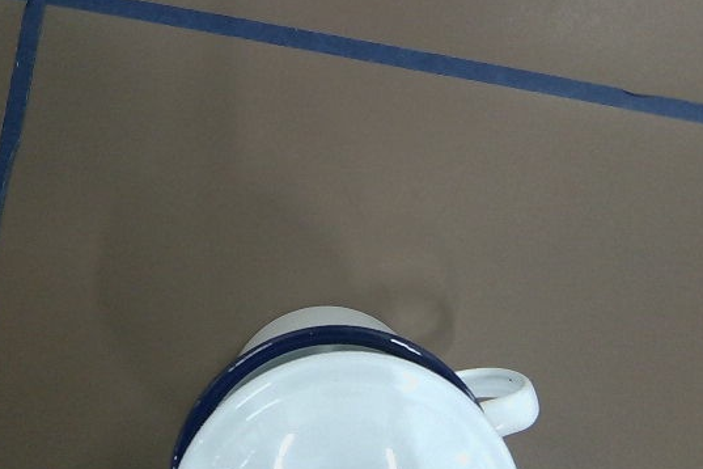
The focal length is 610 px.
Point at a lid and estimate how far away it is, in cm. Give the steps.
Location: (347, 451)
Edge pixels: (191, 440), (502, 440)
Span in the image = 502 − 191 = 311 px
Actual span ≈ 8.7 cm
Distance = focal length × actual span / span in the image = 610 × 8.7 / 311 = 17.1 cm
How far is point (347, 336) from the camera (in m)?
0.202
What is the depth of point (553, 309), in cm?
30.3
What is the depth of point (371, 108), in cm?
30.0
